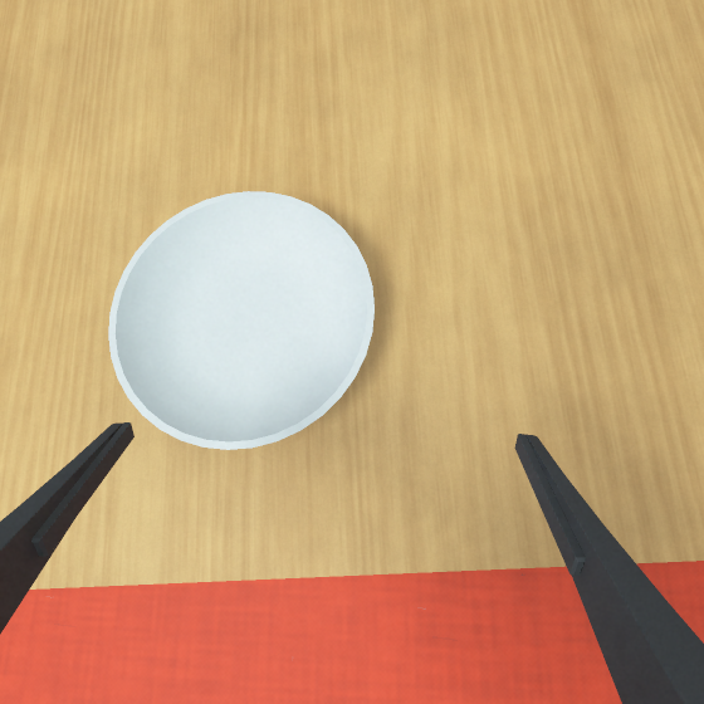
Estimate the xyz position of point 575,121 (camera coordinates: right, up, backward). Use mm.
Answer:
(107, 111, -223)

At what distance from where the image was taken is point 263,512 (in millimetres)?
190

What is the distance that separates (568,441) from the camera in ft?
0.61

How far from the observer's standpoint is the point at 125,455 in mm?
201

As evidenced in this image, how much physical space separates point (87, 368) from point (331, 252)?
0.12m

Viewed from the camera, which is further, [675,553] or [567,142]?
[567,142]

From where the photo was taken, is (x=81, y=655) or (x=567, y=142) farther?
(x=567, y=142)

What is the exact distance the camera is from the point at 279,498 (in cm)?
19.1

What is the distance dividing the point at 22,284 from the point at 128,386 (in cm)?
9.5

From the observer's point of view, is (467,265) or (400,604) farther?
(467,265)

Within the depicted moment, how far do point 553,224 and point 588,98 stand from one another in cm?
7.1

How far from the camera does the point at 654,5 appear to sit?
0.772 ft

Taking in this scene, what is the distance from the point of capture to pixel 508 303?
203 mm

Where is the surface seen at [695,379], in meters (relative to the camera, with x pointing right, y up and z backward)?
(0.140, -0.011, -0.188)

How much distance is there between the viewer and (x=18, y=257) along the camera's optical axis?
0.760ft

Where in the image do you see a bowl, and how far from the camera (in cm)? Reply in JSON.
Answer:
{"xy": [242, 319], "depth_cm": 20.8}

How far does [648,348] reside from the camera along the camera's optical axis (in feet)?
0.63

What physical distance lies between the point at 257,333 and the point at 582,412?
141 millimetres
